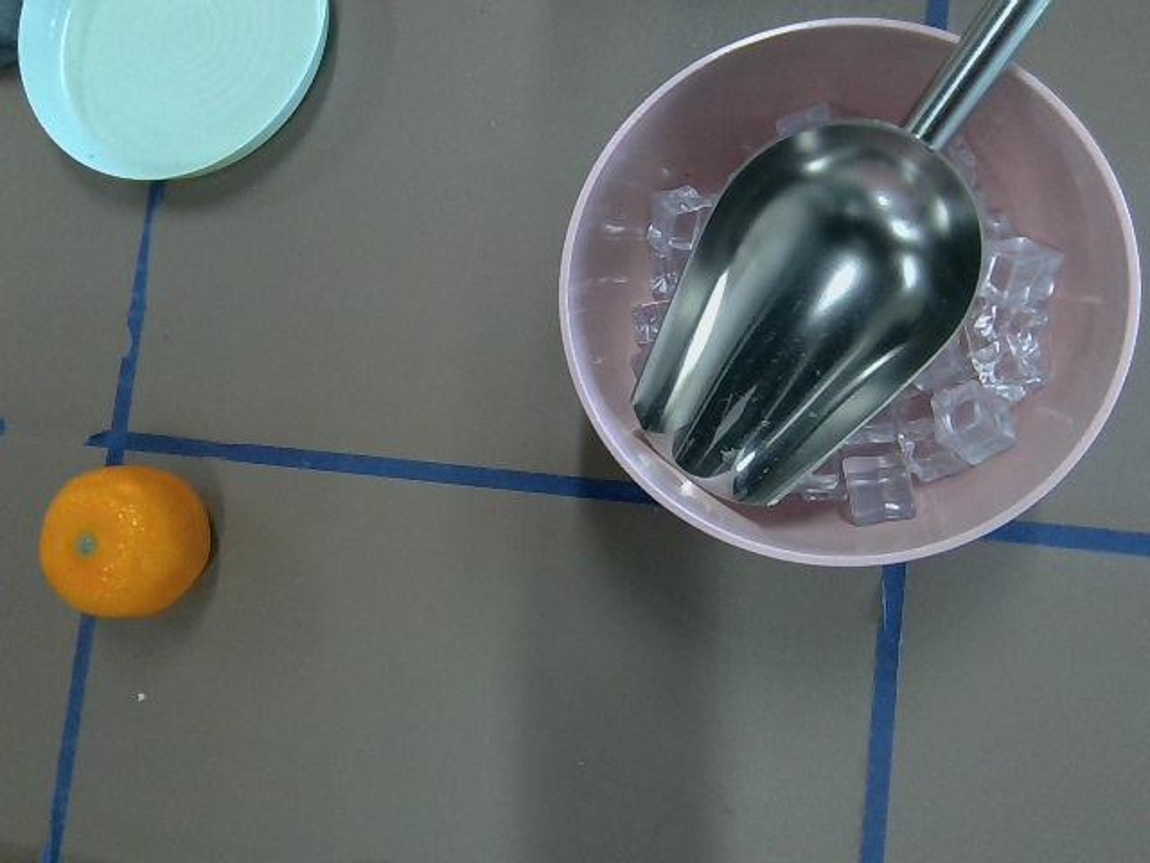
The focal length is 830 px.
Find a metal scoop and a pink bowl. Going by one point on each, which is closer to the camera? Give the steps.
Metal scoop: pixel (832, 274), depth ≈ 30.8 cm
Pink bowl: pixel (712, 115), depth ≈ 33.9 cm
Comparison: 30.8 < 33.9
Answer: metal scoop
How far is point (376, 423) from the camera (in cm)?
42.4
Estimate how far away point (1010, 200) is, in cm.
33.2
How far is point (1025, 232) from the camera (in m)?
0.332
